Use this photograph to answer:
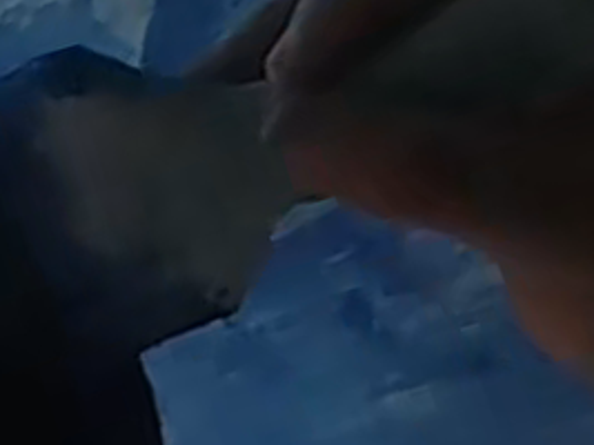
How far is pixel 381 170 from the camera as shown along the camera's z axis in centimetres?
26.6

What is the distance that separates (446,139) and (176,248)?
2.52 inches

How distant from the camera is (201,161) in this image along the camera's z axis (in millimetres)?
281

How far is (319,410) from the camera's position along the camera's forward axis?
61.8 centimetres

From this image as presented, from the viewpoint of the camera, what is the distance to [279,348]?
0.612 meters

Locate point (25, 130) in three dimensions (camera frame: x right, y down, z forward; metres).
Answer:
(-0.054, -0.018, 0.279)

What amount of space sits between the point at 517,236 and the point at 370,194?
0.028 m

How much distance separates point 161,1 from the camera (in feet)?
1.746

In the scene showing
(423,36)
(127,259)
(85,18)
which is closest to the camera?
(423,36)

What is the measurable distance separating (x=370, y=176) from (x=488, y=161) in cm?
2.2

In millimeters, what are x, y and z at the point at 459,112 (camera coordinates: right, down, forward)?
(30, -20, 263)

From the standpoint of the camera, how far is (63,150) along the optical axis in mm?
281

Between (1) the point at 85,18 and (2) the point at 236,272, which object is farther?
(1) the point at 85,18

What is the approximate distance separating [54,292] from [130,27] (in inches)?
10.22

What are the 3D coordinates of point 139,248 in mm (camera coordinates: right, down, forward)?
(-33, 5, 295)

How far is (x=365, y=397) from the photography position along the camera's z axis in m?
0.607

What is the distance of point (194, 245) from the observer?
0.295 metres

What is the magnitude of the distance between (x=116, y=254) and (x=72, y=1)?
27.5cm

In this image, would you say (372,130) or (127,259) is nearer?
(372,130)

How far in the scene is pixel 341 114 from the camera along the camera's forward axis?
10.36 inches

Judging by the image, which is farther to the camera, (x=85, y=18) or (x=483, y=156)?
(x=85, y=18)

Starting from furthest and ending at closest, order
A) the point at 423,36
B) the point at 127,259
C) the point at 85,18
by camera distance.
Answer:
the point at 85,18, the point at 127,259, the point at 423,36
